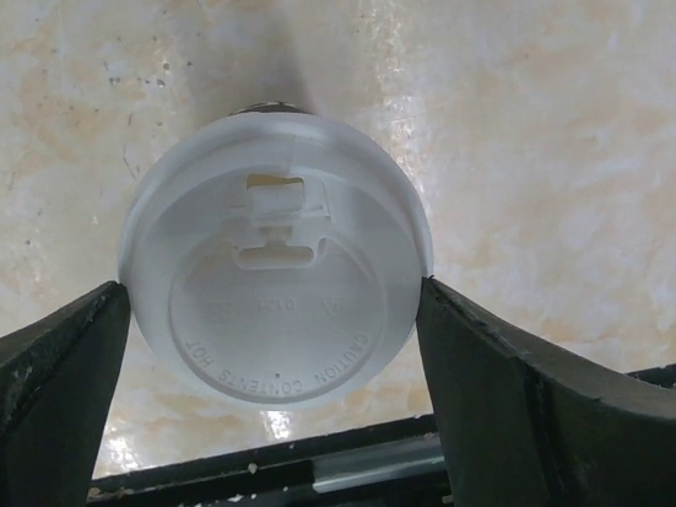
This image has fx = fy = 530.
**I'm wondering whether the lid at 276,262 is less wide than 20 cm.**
yes

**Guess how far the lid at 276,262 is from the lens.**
5.3 in

